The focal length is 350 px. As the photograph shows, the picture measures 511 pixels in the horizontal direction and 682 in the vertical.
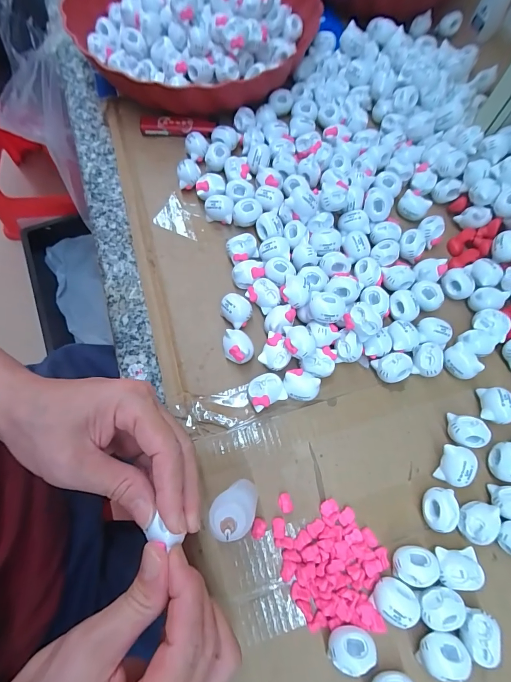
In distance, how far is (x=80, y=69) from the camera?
0.377 meters

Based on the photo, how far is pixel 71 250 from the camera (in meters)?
1.014

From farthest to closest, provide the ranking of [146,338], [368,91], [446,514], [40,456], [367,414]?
[368,91] > [146,338] > [367,414] > [446,514] > [40,456]

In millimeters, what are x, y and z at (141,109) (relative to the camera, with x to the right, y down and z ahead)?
(-112, -228, 341)

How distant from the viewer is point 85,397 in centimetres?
19.0

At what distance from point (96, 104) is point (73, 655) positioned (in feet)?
1.453

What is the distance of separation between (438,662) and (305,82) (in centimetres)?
47.0

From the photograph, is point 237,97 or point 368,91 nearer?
point 237,97

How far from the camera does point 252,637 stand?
0.206m

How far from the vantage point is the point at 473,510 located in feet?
0.732

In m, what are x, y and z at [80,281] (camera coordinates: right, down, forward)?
(-0.531, -0.181, 1.051)

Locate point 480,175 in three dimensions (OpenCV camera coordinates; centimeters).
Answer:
(19.0, -14.0, 29.2)

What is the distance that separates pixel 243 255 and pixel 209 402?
0.397 ft

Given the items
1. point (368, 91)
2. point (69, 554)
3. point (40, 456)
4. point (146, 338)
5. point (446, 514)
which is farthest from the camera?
point (368, 91)

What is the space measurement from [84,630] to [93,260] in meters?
1.048

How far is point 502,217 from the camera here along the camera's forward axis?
288mm

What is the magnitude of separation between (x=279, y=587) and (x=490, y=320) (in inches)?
9.60

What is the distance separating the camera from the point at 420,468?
0.243 m

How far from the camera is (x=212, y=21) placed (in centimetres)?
30.4

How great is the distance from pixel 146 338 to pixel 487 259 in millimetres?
287

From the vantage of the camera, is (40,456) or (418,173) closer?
(40,456)

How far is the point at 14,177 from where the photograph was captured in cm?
120.4

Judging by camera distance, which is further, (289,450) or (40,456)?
(289,450)
